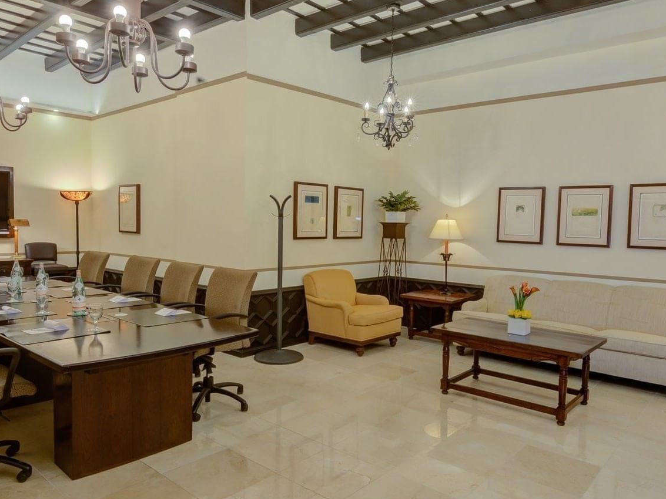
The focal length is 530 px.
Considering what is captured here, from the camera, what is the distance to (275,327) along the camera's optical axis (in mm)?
6024

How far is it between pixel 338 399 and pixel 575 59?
4526 mm

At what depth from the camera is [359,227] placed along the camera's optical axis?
23.3 feet

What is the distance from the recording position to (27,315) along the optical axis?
365 centimetres

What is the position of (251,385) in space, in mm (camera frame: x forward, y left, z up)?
(4645, 732, -1236)

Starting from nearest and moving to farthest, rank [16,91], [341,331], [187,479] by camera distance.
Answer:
[187,479], [341,331], [16,91]

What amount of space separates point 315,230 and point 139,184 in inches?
105

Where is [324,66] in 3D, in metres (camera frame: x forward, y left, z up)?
(6.56, 0.11, 2.21)

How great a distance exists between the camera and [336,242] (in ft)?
22.3

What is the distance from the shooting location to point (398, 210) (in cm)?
706

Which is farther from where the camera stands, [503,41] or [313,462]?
[503,41]

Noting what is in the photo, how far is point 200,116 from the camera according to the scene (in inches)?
246

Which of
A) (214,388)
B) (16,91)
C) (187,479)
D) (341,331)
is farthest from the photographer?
(16,91)

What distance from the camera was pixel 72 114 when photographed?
8078 mm

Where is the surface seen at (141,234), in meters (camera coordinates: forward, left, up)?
(7.22, 2.64, 0.20)

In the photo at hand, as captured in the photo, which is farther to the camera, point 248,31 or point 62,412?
point 248,31

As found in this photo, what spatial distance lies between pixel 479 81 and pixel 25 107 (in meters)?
5.22

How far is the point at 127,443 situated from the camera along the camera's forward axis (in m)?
3.09

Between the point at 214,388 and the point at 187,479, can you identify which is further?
the point at 214,388

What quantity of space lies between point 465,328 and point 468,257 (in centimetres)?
227

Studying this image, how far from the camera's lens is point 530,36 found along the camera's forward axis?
19.6ft

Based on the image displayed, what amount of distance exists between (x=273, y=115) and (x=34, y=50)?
3952 millimetres

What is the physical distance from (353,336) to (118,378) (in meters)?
3.18
